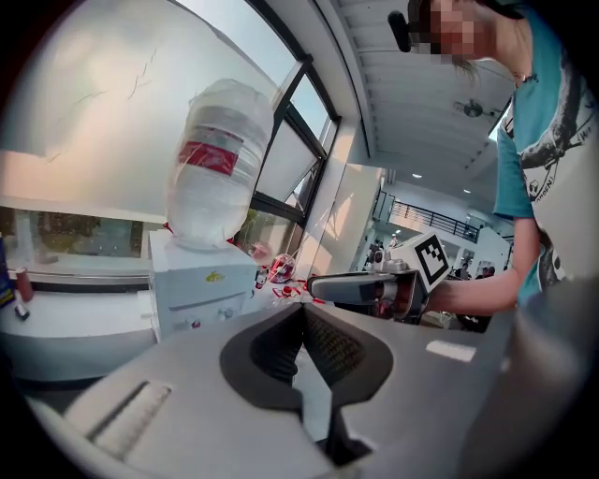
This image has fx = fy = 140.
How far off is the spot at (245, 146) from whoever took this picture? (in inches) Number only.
12.1
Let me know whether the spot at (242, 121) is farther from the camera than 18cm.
yes
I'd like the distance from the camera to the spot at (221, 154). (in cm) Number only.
27.4
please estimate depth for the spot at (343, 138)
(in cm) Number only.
156.6
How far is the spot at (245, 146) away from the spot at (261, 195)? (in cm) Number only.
76.0
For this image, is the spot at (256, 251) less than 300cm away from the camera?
yes
